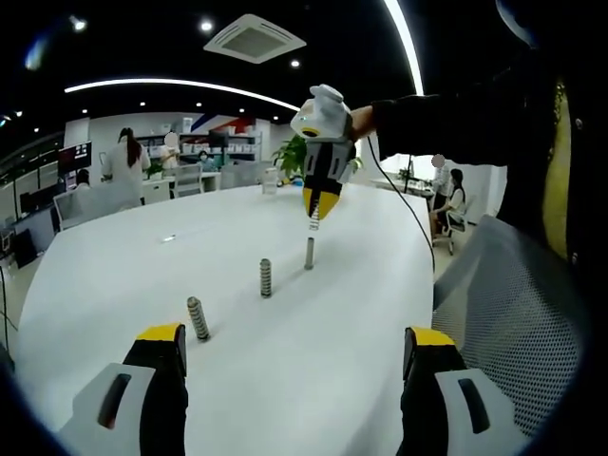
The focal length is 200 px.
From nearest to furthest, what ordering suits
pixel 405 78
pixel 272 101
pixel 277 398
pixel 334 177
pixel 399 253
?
pixel 277 398, pixel 334 177, pixel 399 253, pixel 405 78, pixel 272 101

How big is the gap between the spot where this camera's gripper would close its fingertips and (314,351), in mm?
102

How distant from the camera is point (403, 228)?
0.643 metres

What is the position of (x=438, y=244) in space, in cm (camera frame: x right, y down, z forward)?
(230.5, 13.7, 275.6)

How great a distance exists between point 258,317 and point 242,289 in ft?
0.222

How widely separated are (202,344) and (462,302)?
0.368 m

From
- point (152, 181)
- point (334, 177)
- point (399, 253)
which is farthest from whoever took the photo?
point (152, 181)

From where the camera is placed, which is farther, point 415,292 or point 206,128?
point 206,128

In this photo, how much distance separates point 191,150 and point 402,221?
18.712ft

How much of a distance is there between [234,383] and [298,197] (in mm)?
986

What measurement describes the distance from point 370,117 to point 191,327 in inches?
15.99

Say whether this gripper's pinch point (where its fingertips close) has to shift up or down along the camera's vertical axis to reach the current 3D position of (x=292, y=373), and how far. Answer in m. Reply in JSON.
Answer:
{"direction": "down", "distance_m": 0.076}

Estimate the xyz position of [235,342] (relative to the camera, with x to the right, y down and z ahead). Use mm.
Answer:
(-72, 119, 195)

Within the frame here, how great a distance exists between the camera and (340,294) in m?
0.292

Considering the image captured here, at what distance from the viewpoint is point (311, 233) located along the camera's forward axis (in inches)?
21.30

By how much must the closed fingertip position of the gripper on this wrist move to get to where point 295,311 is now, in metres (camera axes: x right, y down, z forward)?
(-0.008, 0.041, 0.140)

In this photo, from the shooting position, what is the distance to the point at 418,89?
2502mm

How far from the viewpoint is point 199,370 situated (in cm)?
14.9

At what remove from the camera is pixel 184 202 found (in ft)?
2.831

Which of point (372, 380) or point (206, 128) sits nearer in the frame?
point (372, 380)

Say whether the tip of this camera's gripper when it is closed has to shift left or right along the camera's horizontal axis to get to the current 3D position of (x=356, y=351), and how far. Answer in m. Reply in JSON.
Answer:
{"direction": "right", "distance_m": 0.060}

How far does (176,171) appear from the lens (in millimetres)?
2505

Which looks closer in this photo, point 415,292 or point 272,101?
point 415,292

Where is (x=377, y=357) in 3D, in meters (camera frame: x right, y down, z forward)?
(0.086, 0.134, 0.180)

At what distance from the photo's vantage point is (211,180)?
10.023 feet

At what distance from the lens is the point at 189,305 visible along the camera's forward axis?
170mm

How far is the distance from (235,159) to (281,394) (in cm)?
654.3
